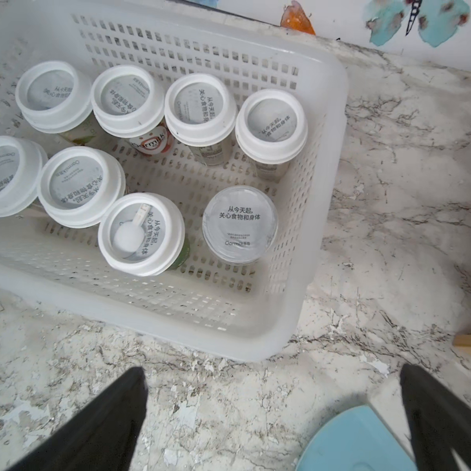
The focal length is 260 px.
1. Along the line the hand is pointing, how far ahead of the fingertips does the eight small round yogurt jars at x=201, y=109 lie?
[A] 0.219 m
[B] 0.139 m
[A]
2. I need to center on the eight small round yogurt jars at x=201, y=109. Shift left or right?
[A] right
[B] left
[B]
3. For the eight small round yogurt jars at x=201, y=109, give the up-or-down offset from the gripper's boresight in the wrist image.
[A] up by 0.074 m
[B] down by 0.074 m
[A]
